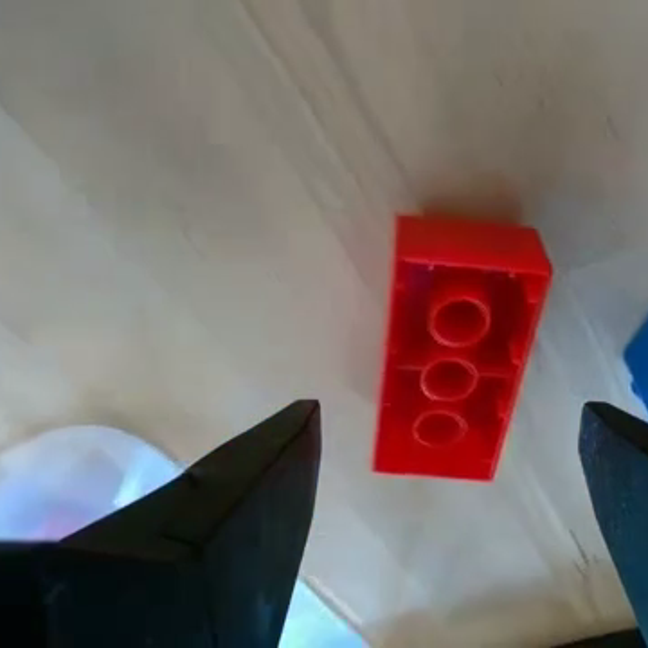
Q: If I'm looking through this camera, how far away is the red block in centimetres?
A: 13cm.
